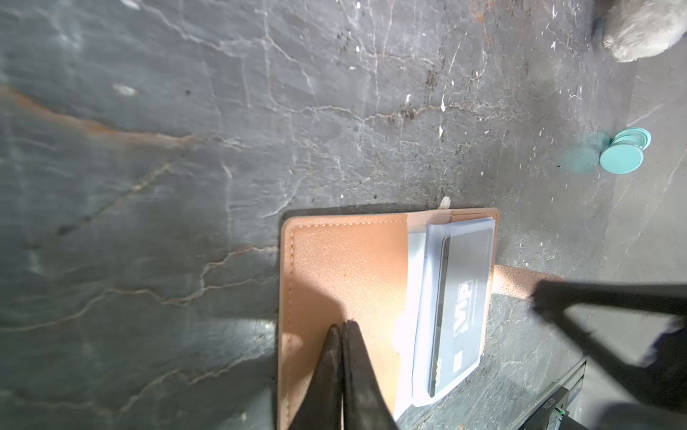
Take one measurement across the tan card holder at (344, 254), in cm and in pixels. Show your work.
Real size: about 9.5 cm
Opposite edges: (385, 214), (390, 410)
Size in the image = sqrt((390 - 385)^2 + (410 - 214)^2) = 196 px
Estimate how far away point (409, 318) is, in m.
0.12
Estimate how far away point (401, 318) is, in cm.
12.0
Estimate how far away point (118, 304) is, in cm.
6.1
